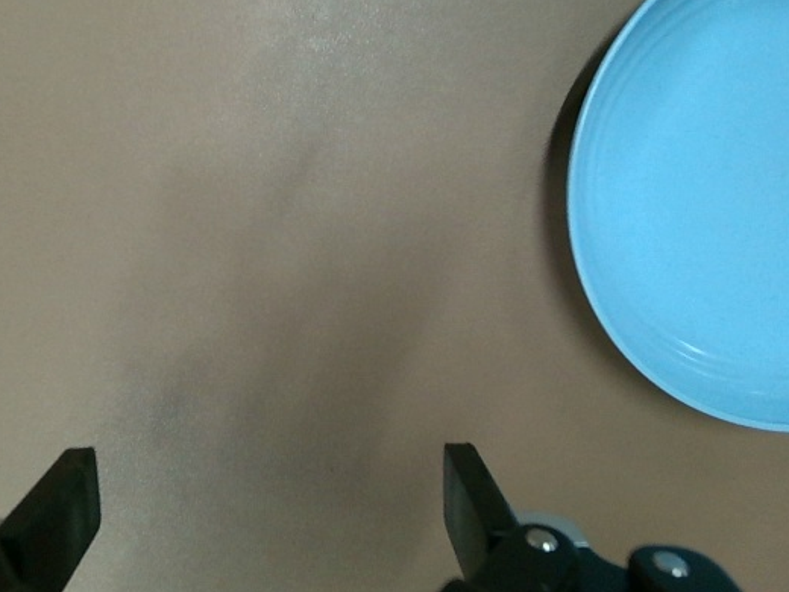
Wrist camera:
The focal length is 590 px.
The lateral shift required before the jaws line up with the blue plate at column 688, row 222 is 0.167 m right.
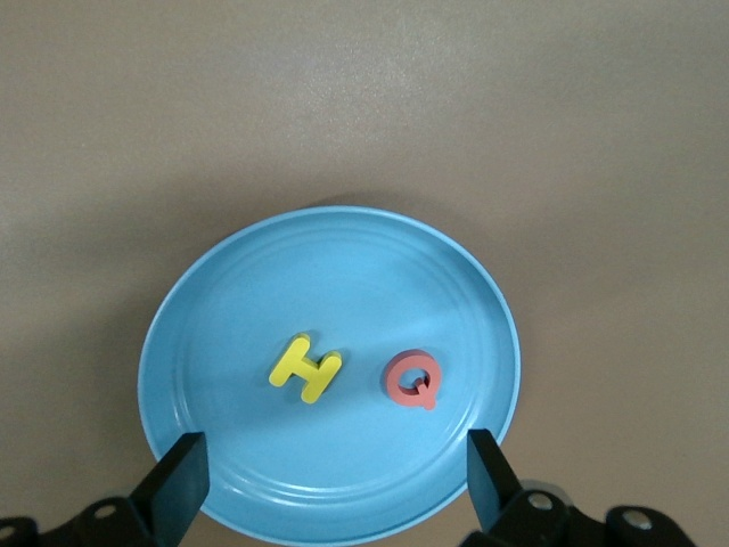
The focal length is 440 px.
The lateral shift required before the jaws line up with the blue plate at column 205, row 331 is 0.072 m left.
